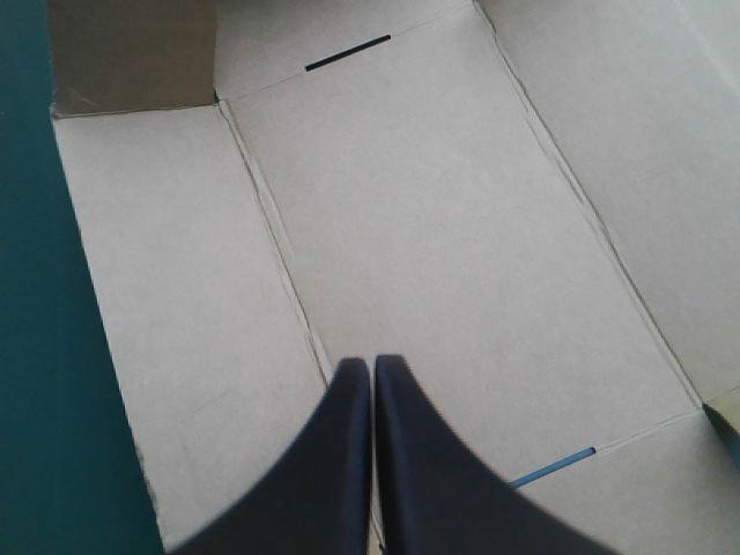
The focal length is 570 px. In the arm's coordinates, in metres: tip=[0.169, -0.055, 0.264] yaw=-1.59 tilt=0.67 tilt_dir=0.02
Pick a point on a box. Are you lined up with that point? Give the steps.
Box: pixel (463, 231)
Spot straight below the gripper: (384, 416)
Offset right in the image ≈ 0.051 m
Offset up in the image ≈ 0.103 m
Image right, in the arm's axes = (cos(yaw), sin(yaw)) = (cos(-1.59), sin(-1.59)) = (-0.019, -1.000)
Image up, in the arm's axes = (-sin(yaw), cos(yaw)) = (1.000, -0.019)
Move = offset right * image right + offset up * image up = 0.051 * (-0.019, -1.000) + 0.103 * (1.000, -0.019) = (0.102, -0.053) m
New position = tip + move = (0.169, -0.055) + (0.102, -0.053) = (0.271, -0.108) m
Length of the move = sqrt(0.102^2 + (-0.053)^2) = 0.115 m
Lined up (within 0.02 m)? 0.115 >= 0.02, so no
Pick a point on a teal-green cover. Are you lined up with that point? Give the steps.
Teal-green cover: pixel (46, 348)
Spot straight below the gripper: (384, 416)
Offset right in the image ≈ -0.198 m
Offset up in the image ≈ 0.045 m
Image right, in the arm's axes = (cos(yaw), sin(yaw)) = (cos(-1.59), sin(-1.59)) = (-0.019, -1.000)
Image up, in the arm's axes = (-sin(yaw), cos(yaw)) = (1.000, -0.019)
Move = offset right * image right + offset up * image up = -0.198 * (-0.019, -1.000) + 0.045 * (1.000, -0.019) = (0.049, 0.197) m
New position = tip + move = (0.169, -0.055) + (0.049, 0.197) = (0.218, 0.142) m
Length of the move = sqrt(0.049^2 + 0.197^2) = 0.203 m
Lined up (within 0.02 m)? 0.203 >= 0.02, so no
